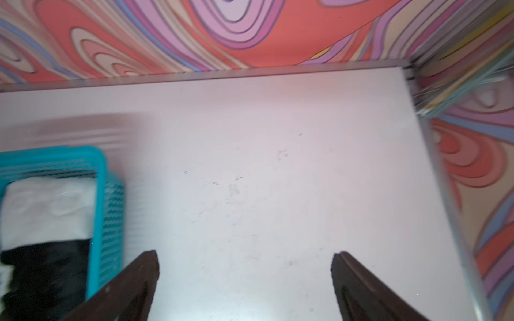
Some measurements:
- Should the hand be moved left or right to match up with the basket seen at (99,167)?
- Left.
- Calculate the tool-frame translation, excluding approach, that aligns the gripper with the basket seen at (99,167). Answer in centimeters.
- 23.7 centimeters left, 4.5 centimeters down.
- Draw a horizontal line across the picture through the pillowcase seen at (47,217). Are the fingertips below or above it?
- Below.
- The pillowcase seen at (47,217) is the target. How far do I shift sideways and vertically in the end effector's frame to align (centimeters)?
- 30.6 centimeters left, 10.2 centimeters down.
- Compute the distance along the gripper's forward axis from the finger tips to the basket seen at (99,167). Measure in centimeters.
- About 17.9 centimeters.
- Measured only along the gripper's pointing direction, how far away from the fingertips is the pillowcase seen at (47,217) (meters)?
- About 0.138 meters.
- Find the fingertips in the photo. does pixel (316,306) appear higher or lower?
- Lower.
